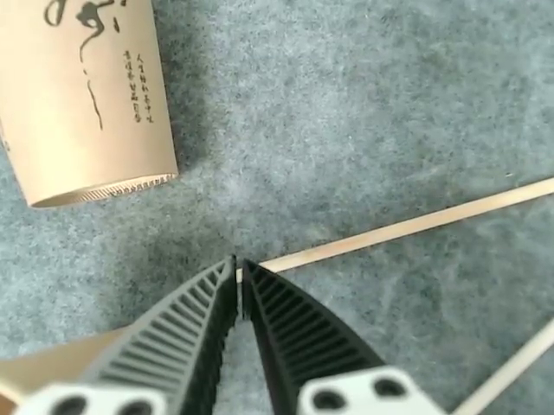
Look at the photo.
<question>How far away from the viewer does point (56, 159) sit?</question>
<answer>Somewhere near 0.113 m.</answer>
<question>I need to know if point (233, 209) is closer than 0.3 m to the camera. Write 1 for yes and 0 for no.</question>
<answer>1</answer>
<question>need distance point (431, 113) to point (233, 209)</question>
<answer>The distance is about 0.084 m.</answer>
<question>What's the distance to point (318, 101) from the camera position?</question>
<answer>It's roughly 0.153 m from the lens.</answer>
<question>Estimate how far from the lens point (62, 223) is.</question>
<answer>Maybe 0.162 m.</answer>
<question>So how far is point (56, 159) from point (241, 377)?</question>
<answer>About 0.101 m.</answer>
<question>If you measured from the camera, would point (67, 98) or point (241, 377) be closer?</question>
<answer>Point (67, 98), I think.</answer>
